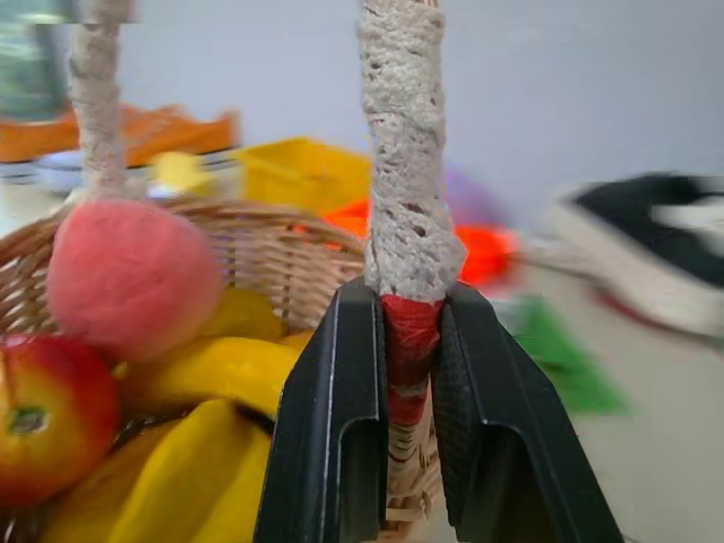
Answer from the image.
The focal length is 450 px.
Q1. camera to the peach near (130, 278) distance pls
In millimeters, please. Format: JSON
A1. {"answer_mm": 175}

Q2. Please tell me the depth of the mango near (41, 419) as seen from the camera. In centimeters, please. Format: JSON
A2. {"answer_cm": 15.2}

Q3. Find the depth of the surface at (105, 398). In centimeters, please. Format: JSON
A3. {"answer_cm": 17.1}

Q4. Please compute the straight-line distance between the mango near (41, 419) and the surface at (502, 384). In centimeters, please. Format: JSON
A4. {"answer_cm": 16.0}

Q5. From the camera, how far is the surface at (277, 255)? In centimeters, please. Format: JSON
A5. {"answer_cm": 26.4}

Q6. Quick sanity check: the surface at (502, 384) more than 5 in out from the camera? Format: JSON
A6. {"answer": false}

